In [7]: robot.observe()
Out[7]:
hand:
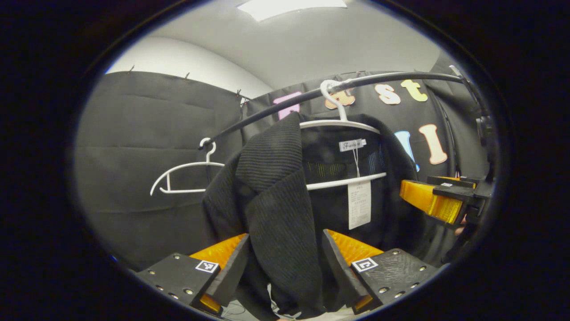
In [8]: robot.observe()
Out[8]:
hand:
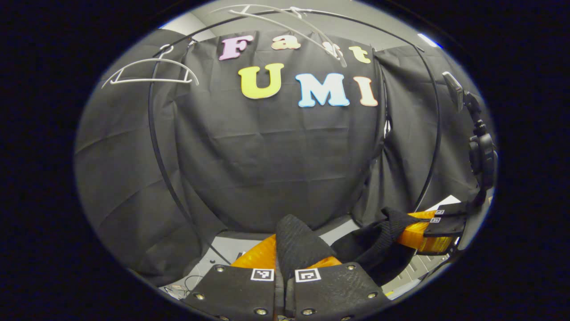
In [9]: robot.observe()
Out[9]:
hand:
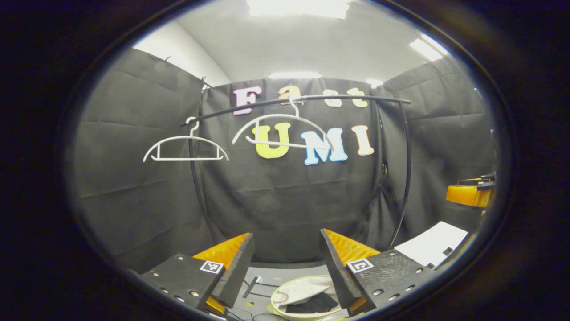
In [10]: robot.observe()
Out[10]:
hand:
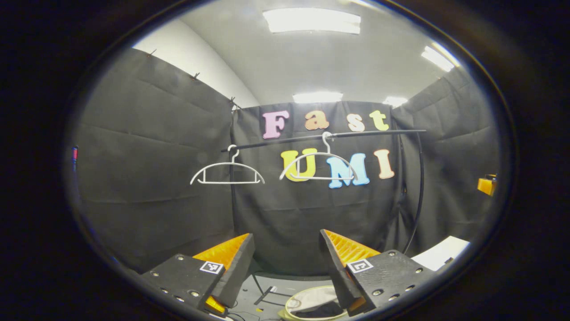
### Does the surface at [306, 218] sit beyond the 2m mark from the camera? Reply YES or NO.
NO

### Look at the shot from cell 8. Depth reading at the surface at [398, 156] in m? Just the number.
0.713

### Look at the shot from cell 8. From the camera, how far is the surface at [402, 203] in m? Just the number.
0.745

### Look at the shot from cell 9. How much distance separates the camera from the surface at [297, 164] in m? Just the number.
1.094

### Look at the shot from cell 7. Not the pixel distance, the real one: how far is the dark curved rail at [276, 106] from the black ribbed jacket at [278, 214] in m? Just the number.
0.246

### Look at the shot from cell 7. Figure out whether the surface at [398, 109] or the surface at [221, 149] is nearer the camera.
surface at [398, 109]

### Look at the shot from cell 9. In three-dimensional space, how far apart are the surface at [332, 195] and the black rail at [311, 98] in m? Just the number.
0.906

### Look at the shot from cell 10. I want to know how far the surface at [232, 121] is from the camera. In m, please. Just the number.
1.391

